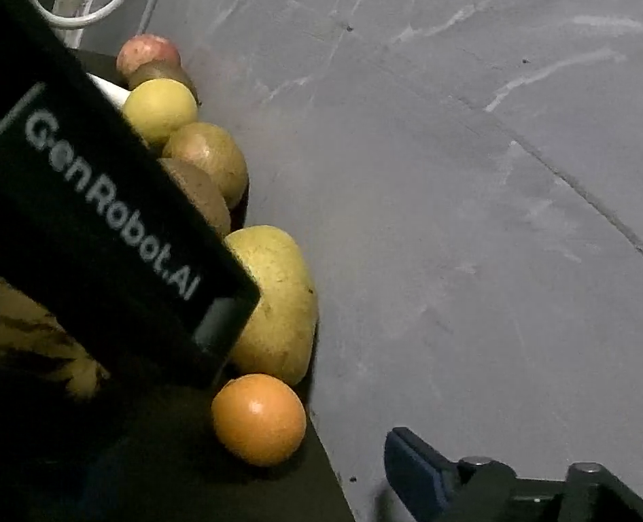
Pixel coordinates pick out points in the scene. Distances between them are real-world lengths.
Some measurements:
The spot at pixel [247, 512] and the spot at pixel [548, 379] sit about 111 mm from each other.
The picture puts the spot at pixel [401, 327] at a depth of 185 mm.
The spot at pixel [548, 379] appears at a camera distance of 132 mm.
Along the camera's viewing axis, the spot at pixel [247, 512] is 163 mm out.
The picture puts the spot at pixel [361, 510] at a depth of 183 mm.
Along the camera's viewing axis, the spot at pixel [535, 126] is 146 mm out.
